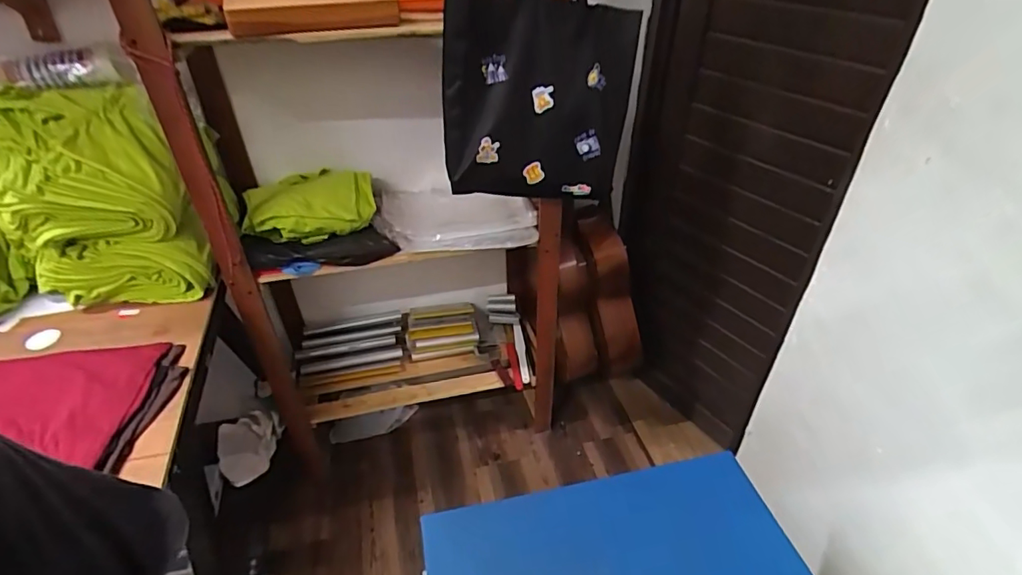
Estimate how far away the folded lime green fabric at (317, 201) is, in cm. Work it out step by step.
Edges: (242, 224), (375, 200)
True size ≈ 33.6 cm
Size in pixels = √((375 - 242)² + (224 - 200)²) = 135 px
Focal length ≈ 520 px
Depth = focal length × true size / size in pixels = 520 × 33.6 / 135 = 129.4 cm
